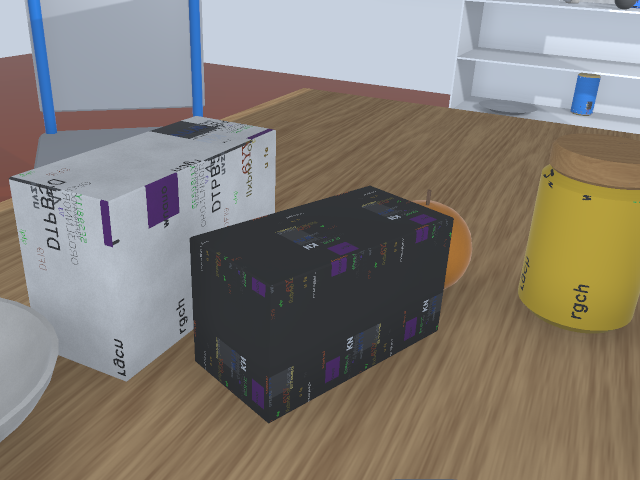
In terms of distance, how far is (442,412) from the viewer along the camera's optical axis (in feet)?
1.040

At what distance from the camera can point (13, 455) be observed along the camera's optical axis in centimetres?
27.8

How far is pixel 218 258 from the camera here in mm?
298

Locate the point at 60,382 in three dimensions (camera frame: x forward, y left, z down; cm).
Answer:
(32.5, 13.3, 7.3)

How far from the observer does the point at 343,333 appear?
0.319 m

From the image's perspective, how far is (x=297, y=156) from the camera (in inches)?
27.34

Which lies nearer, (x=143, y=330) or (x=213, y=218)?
(x=143, y=330)

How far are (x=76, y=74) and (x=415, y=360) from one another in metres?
1.500

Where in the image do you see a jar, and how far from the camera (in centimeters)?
(585, 235), 36.1 centimeters

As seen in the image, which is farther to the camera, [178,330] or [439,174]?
[439,174]

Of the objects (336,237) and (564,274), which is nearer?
(336,237)

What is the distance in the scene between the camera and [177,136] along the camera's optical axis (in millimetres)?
386

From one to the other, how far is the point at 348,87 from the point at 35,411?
456.9 cm

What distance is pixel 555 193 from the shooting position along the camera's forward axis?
0.369 m

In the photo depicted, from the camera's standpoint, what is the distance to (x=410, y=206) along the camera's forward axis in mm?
365

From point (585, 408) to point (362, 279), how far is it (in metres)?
0.134

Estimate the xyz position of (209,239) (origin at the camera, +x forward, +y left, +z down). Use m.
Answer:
(0.312, 0.054, 0.000)

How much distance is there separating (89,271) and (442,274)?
0.629 ft
